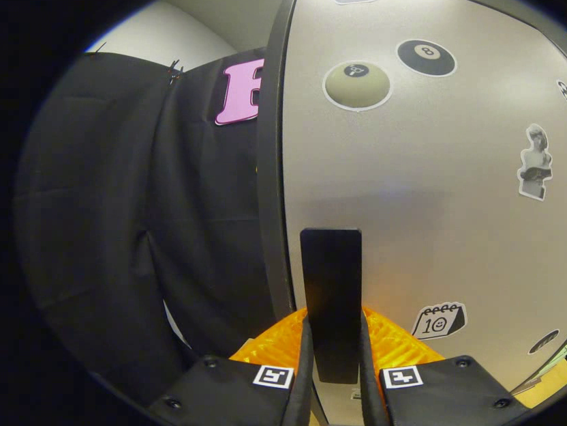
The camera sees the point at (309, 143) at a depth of 15.1 cm.
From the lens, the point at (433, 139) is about 11.8 cm away.
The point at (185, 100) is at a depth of 63.2 cm.
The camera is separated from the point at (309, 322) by 11.7 cm.
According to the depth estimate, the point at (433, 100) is 11.4 cm from the camera.
